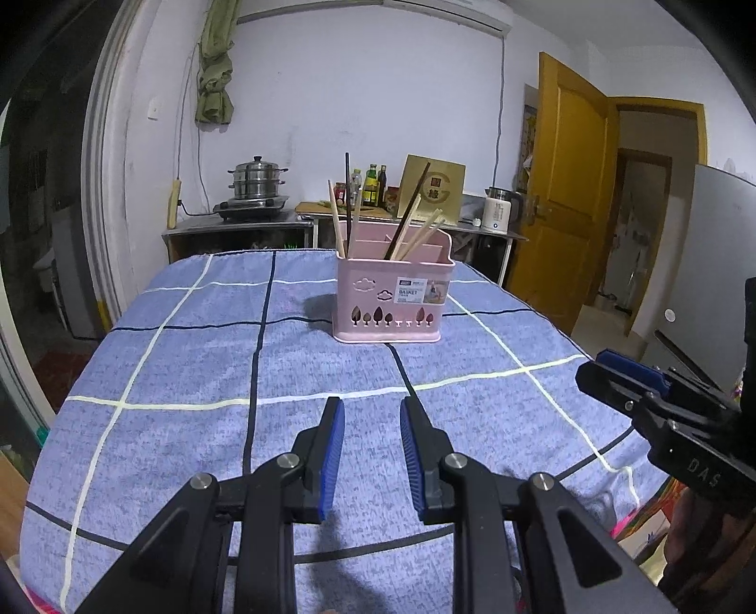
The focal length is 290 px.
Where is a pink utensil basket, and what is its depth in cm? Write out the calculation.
Pixel: (384, 299)
Edge pixels: (337, 280), (448, 287)
Span in the image = √((448 - 337)² + (287 - 280)²) = 111 px
True span ≈ 13.9 cm
Distance = focal length · true span / span in the image = 290 · 13.9 / 111 = 36.3 cm
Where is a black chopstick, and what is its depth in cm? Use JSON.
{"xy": [405, 218], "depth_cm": 34.7}
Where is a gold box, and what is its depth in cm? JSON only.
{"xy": [444, 180], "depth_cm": 118.2}
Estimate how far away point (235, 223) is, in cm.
112.5
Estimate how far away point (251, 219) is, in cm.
116.5
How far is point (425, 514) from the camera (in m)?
0.063
